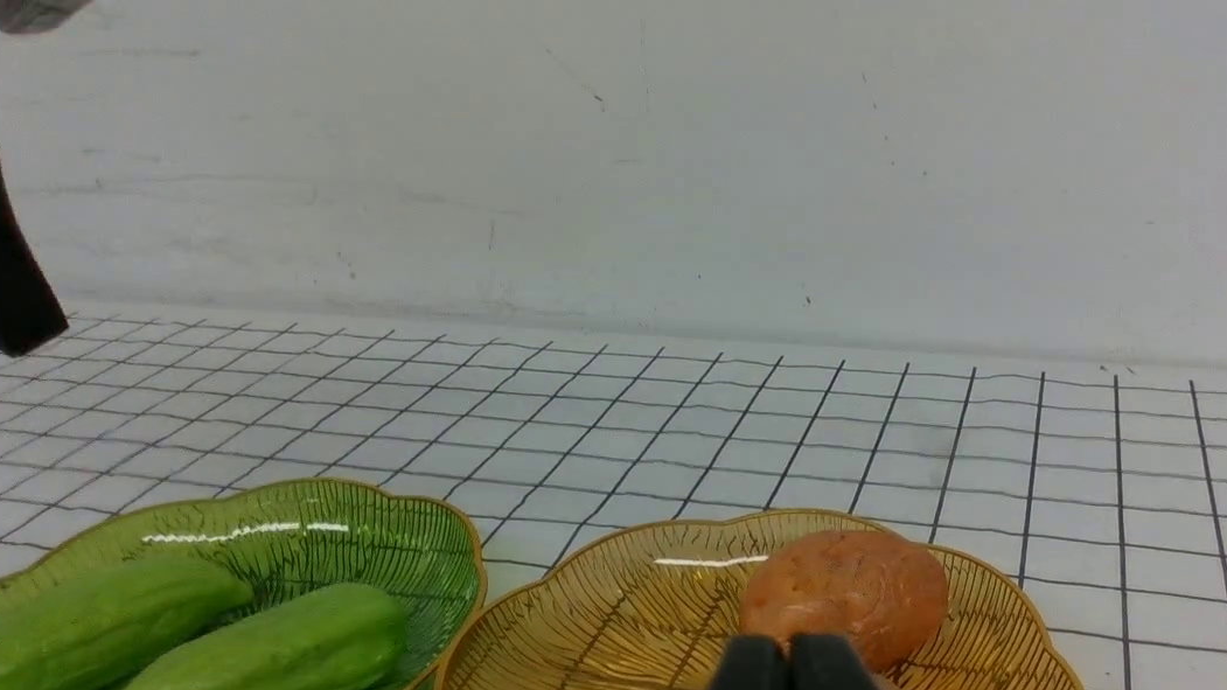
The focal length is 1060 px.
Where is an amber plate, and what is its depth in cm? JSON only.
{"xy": [577, 669], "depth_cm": 47.5}
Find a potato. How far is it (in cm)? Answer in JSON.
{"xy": [848, 582], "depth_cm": 43.6}
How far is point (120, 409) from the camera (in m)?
0.792
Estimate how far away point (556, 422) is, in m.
0.733
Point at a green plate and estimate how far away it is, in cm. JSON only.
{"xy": [307, 532], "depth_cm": 55.8}
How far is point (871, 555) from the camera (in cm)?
45.0
